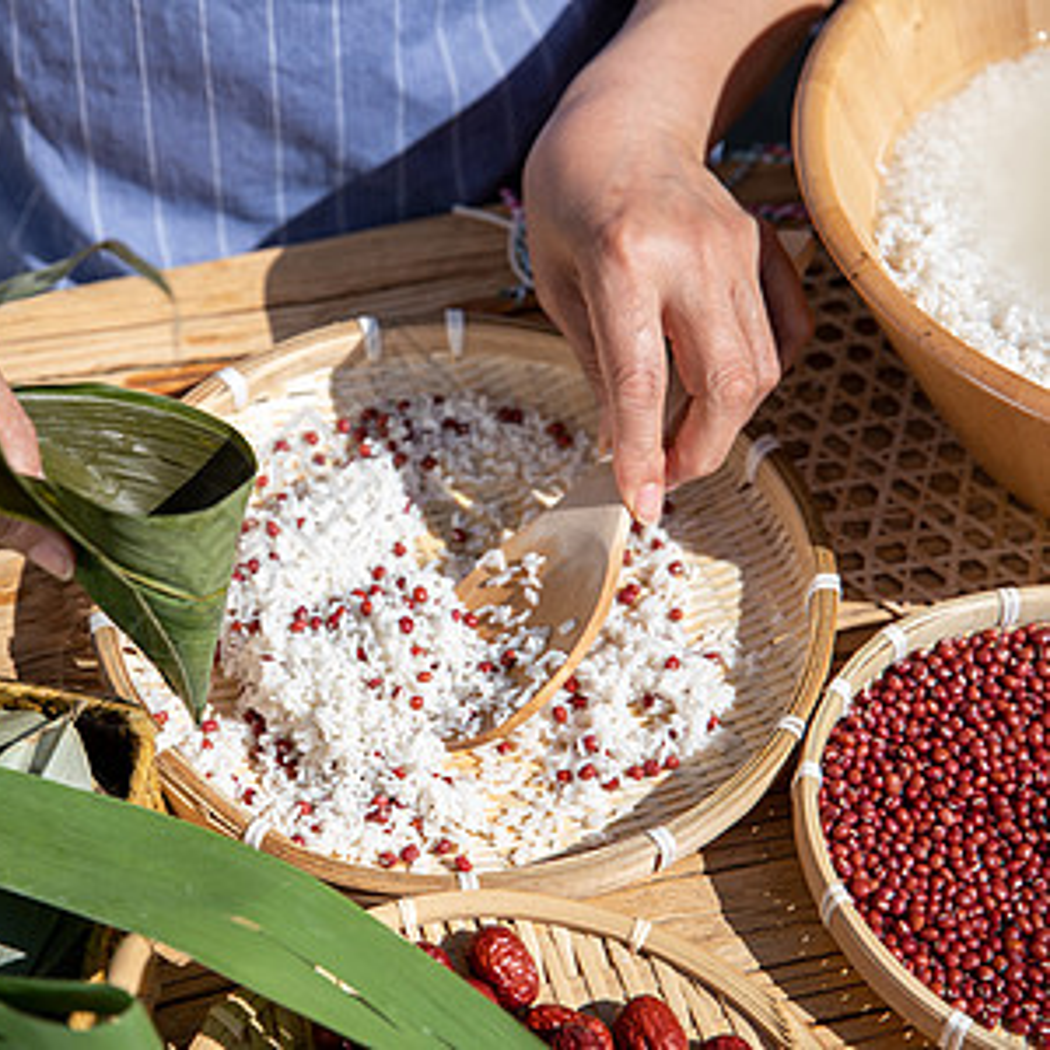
The additional distance from the camera to pixel (435, 215), beyond the bamboo sieve located at (733, 579), is 121 mm.
The range from the camera to the wooden spoon is 750 mm.
The z-distance from the camera to pixel (985, 498) is 774 mm.
Pixel (572, 736) is at a depth of 723 mm.
The wooden spoon located at (575, 558) lies at a distance from the bamboo sieve located at (733, 579) of about 60 mm.
